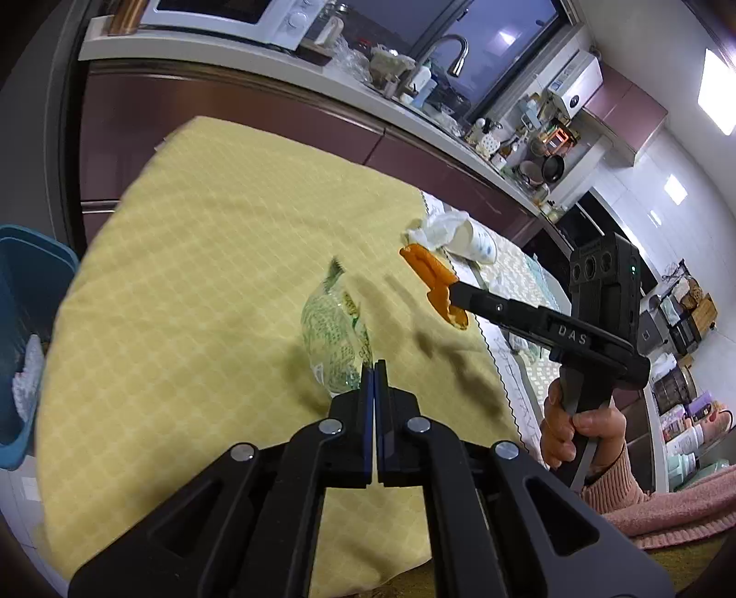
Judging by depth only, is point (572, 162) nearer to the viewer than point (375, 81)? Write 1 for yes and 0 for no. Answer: 0
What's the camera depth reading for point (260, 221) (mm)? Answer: About 183 millimeters.
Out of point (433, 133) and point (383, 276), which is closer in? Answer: Point (383, 276) is nearer.
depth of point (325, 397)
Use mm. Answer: That's 132 millimeters.
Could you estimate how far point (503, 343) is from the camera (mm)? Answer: Approximately 270 millimeters.
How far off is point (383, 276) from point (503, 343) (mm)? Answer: Around 154 millimeters, point to point.
